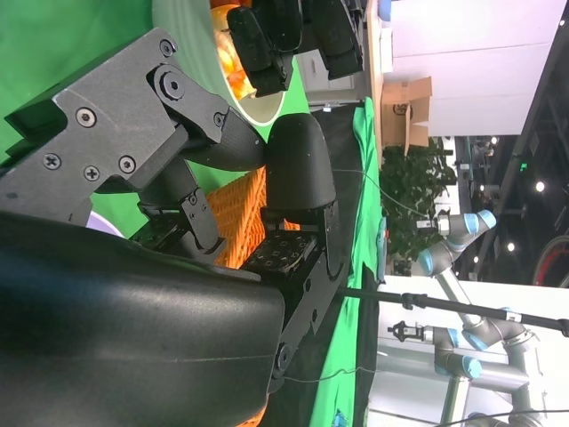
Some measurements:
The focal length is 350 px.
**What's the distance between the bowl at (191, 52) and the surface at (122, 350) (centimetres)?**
28.7

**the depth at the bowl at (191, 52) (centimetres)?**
29.6

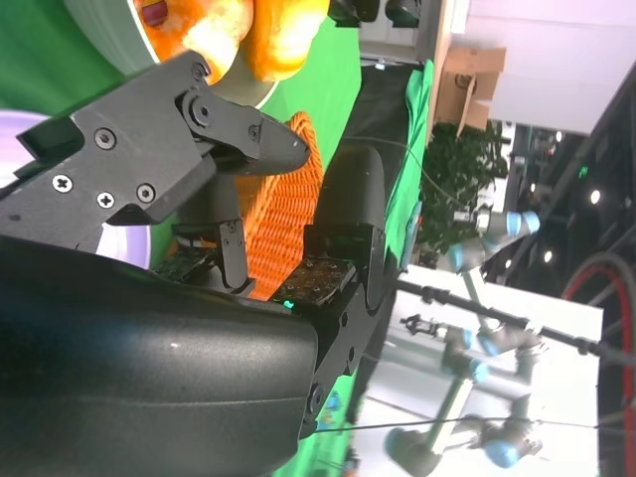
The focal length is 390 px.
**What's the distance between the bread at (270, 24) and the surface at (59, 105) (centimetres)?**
15.0

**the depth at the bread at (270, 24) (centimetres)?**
27.5

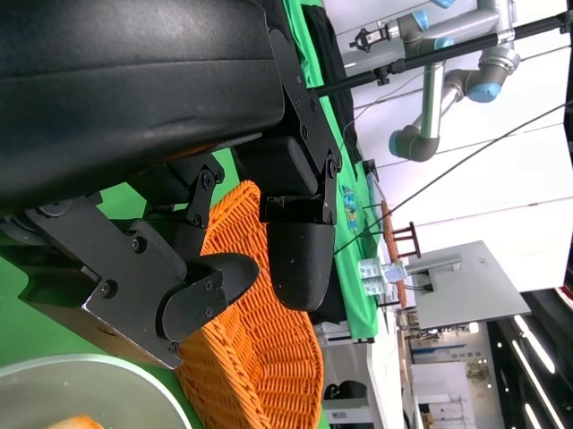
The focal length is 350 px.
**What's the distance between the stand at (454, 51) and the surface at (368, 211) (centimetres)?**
72.1

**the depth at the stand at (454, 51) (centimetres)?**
68.9

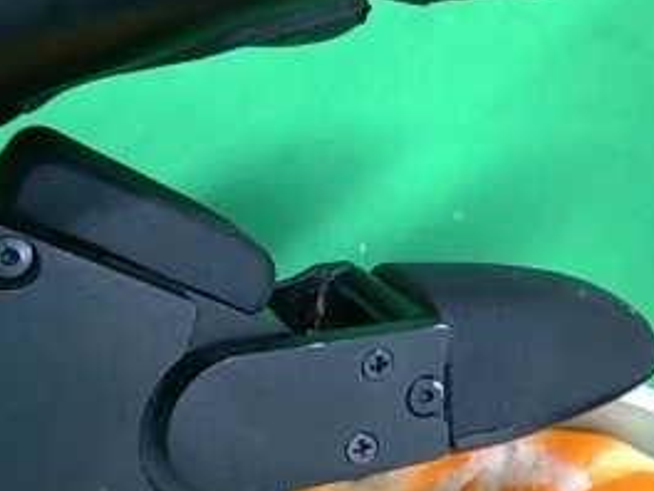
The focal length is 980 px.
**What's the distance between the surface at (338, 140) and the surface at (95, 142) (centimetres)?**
6.3

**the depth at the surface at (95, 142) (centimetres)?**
25.7

